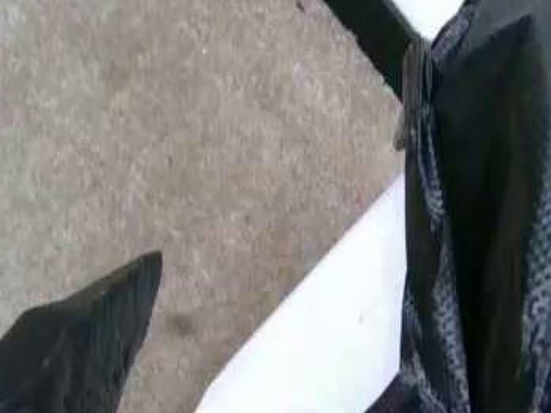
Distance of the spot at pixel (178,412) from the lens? 30.9 centimeters
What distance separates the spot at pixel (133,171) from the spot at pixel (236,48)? 12.9 centimeters
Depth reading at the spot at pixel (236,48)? 43.2 centimeters
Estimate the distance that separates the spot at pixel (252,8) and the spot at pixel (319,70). 7.0 centimeters
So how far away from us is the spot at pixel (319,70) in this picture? 47.5 centimeters
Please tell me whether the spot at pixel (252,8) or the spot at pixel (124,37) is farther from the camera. the spot at pixel (252,8)
